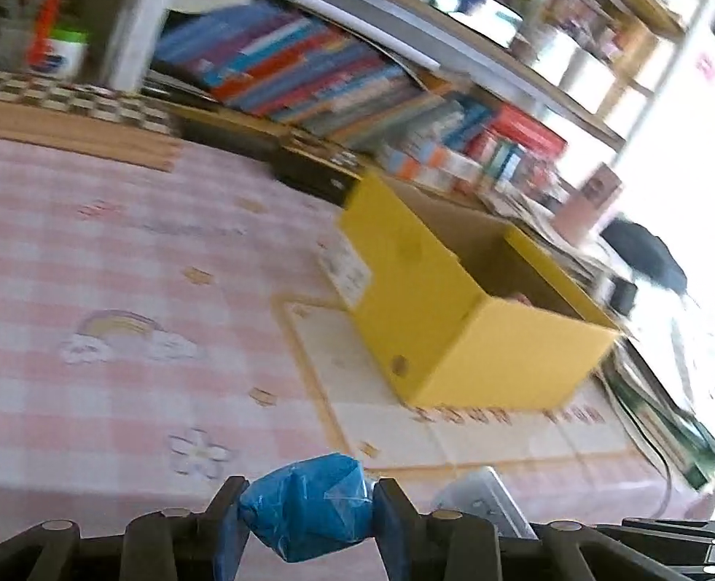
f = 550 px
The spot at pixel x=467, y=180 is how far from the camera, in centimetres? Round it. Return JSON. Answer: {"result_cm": 102}
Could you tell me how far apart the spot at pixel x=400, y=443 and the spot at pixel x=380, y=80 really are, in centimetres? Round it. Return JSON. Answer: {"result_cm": 69}
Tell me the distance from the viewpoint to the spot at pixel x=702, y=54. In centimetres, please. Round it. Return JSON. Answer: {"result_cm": 134}
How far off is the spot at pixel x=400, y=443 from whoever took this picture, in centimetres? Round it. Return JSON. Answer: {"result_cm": 40}
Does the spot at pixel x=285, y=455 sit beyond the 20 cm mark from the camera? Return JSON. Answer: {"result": true}
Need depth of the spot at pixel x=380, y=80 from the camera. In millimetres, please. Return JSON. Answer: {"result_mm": 898}
